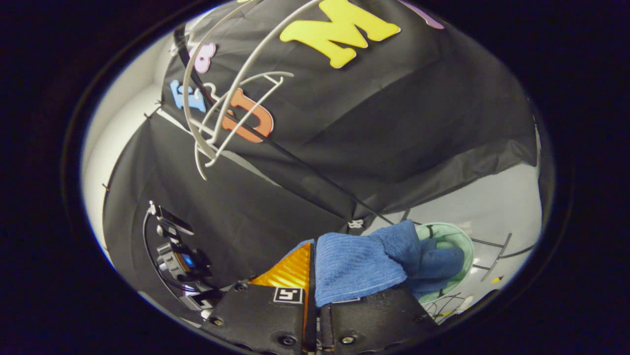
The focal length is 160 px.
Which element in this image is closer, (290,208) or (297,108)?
(297,108)

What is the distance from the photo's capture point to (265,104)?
1.814 ft

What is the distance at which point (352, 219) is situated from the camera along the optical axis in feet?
3.703

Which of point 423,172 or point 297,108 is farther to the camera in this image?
point 423,172

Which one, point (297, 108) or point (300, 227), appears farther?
point (300, 227)

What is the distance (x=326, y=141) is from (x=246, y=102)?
15.45 inches

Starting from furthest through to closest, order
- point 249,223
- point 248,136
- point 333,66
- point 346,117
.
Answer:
point 249,223
point 248,136
point 346,117
point 333,66

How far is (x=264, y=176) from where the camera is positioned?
85.8 centimetres

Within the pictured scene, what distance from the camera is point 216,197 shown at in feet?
3.152

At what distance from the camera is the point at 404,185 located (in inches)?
32.69

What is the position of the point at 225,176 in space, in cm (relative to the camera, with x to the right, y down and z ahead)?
(-56.5, -3.3, 87.6)

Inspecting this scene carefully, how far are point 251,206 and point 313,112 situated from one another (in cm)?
82.1

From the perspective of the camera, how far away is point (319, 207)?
102.3 cm

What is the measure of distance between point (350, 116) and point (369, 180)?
0.379 metres

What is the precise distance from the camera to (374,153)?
2.103ft

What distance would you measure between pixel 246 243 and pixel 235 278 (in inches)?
11.97

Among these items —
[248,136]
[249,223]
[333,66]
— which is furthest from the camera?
[249,223]

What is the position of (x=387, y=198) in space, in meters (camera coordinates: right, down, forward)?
(0.447, 0.124, 0.914)

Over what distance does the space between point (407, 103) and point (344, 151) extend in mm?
348

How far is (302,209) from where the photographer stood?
1.048 metres

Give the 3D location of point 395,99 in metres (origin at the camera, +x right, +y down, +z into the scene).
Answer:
(0.284, -0.330, 0.439)

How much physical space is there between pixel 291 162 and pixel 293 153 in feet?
0.238

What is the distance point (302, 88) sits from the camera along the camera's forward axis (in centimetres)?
49.1
